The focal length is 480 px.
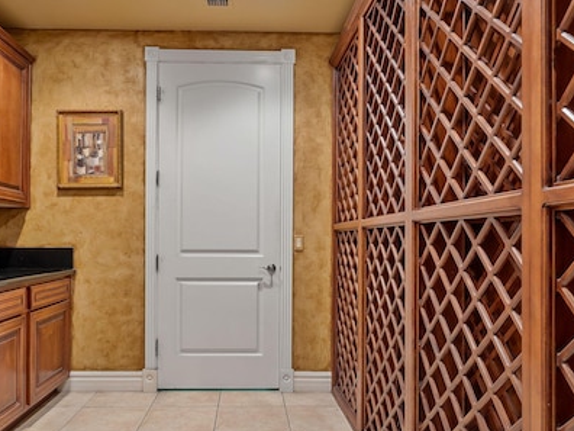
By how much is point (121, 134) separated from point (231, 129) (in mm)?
802

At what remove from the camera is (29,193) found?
131 inches

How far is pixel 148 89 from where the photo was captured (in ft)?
11.3

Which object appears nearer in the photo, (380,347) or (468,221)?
(468,221)

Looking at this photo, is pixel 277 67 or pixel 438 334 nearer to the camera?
pixel 438 334

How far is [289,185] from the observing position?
3485 millimetres

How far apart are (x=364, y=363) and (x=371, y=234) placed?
72 cm

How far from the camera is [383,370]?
231cm

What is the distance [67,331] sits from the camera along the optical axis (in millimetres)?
3284

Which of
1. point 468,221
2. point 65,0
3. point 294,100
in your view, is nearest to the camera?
point 468,221

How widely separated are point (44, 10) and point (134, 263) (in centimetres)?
179

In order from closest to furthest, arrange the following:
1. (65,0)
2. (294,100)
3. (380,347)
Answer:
1. (380,347)
2. (65,0)
3. (294,100)

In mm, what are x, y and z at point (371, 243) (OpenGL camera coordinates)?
(447, -150, -2568)

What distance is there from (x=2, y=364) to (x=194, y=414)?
1166mm

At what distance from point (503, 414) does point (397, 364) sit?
2.80 ft

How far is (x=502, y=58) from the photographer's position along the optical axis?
1.29 metres

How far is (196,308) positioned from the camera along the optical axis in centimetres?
341

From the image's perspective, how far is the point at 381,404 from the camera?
2319 mm

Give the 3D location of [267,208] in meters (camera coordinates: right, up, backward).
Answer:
(-0.15, 0.05, -3.47)

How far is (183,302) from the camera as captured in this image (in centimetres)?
340

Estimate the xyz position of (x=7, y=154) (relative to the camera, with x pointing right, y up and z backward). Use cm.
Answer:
(-181, 39, -302)

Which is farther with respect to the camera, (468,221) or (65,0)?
(65,0)

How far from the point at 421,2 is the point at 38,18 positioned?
8.69 ft
